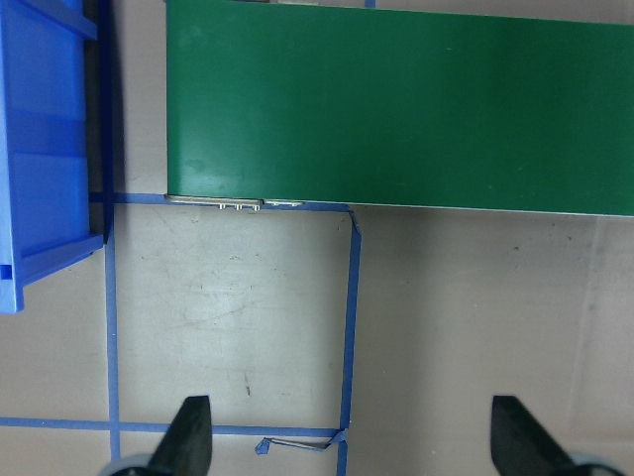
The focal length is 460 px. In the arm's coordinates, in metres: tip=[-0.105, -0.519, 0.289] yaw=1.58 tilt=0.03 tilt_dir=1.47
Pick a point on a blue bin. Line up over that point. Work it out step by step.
Blue bin: at (45, 230)
Spot straight below the gripper: (326, 263)
Offset right in the image ≈ -0.224 m
Offset up in the image ≈ 0.046 m
Image right, in the arm's axes = (cos(yaw), sin(yaw)) = (cos(1.58), sin(1.58)) = (-0.009, 1.000)
Image up, in the arm's axes = (-sin(yaw), cos(yaw)) = (-1.000, -0.009)
Move = offset right * image right + offset up * image up = -0.224 * (-0.009, 1.000) + 0.046 * (-1.000, -0.009) = (-0.044, -0.224) m
Goal = tip + move = (-0.105, -0.519) + (-0.044, -0.224) = (-0.149, -0.743) m
Distance to move = sqrt((-0.044)^2 + (-0.224)^2) = 0.228 m
Lined up before the move (within 0.02 m)? 0.228 >= 0.02, so no
